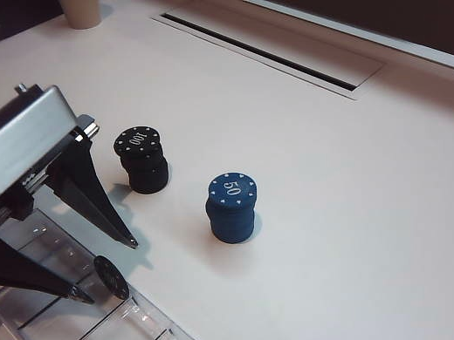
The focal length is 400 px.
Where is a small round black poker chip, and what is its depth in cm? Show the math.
Pixel: (112, 277)
Edge pixels: (95, 257), (128, 298)
Apparent span = sqrt((128 - 95)^2 + (298 - 257)^2) = 53 px
Actual span ≈ 4.0 cm
Depth = focal length * actual span / apparent span = 400 * 4.0 / 53 = 30.2 cm
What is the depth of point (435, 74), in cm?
53.5
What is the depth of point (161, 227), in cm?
36.1
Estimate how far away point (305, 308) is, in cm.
30.3
